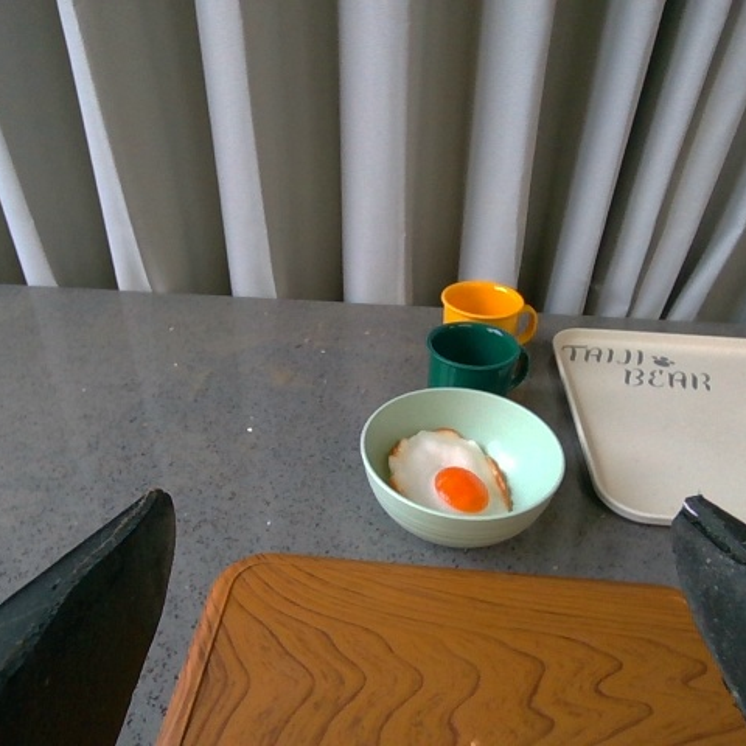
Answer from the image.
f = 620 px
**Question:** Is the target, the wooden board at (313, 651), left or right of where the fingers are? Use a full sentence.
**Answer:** Measured against the claw, the wooden board at (313, 651) lies left.

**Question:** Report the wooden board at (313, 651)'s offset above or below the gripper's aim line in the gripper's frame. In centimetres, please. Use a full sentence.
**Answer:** According to the wrist camera, the wooden board at (313, 651) sits relative to the claw's center line at 20.9 cm down.

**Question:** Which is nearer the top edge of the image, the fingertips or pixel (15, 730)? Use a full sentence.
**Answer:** The fingertips are closer to the top edge than pixel (15, 730).

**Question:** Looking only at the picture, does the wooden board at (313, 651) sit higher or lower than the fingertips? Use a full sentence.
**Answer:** In the picture, the wooden board at (313, 651) appears lower than the fingertips.

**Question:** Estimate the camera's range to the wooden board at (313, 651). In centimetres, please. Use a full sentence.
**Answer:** Measured from the camera, the wooden board at (313, 651) is 31.6 cm away.

